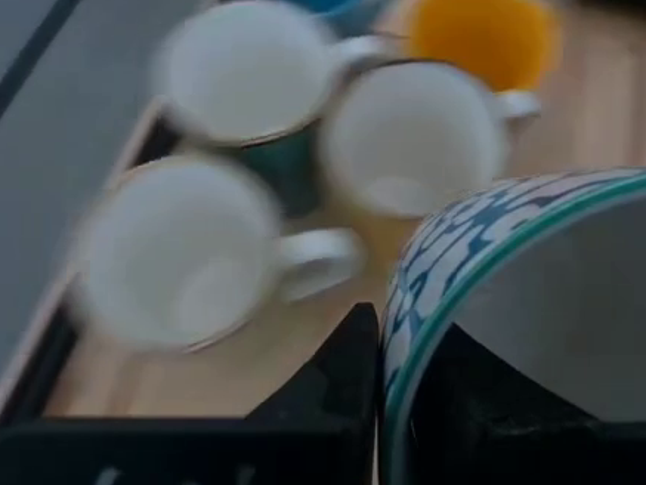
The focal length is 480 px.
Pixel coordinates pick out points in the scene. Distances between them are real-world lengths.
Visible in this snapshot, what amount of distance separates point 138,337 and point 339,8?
22.1 cm

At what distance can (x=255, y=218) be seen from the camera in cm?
22.2

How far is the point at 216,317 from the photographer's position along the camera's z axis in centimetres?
20.7

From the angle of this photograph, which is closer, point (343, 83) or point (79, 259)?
point (79, 259)

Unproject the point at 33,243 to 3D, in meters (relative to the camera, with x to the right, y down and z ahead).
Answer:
(-0.785, 0.002, 1.344)

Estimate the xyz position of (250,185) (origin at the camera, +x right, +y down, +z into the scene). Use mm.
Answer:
(-33, -27, 227)

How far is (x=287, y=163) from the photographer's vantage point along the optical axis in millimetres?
256

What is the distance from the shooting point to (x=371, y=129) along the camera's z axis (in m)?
0.240

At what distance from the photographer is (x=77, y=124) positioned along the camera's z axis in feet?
4.870

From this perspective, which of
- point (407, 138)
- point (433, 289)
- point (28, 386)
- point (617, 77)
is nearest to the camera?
point (433, 289)

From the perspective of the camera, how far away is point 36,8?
5.525 feet

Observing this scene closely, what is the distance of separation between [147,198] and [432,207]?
0.133 metres

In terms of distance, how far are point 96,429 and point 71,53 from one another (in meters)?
1.844

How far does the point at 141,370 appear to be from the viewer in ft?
1.189

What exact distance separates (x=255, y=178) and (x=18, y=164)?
4.800 feet

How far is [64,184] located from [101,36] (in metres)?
0.542

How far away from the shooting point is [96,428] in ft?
0.117

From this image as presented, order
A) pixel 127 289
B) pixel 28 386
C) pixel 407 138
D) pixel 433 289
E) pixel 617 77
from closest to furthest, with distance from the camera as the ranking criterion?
pixel 433 289 → pixel 127 289 → pixel 407 138 → pixel 28 386 → pixel 617 77

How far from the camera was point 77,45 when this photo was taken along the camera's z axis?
159.5 centimetres

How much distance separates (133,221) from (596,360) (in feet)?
0.637

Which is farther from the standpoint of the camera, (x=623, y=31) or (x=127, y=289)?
(x=623, y=31)

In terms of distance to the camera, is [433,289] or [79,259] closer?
[433,289]

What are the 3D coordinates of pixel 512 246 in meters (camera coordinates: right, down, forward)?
(0.030, 0.001, 0.075)
